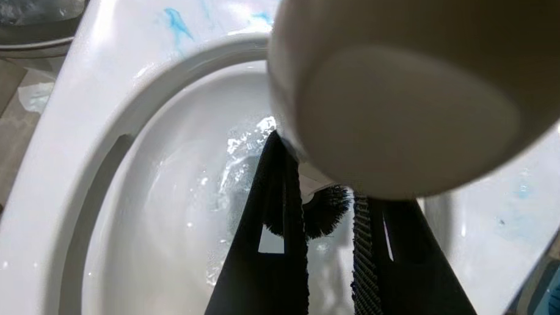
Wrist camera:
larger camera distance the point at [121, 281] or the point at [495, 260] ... point at [121, 281]
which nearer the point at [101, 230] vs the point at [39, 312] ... point at [39, 312]
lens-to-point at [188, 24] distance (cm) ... 29.5
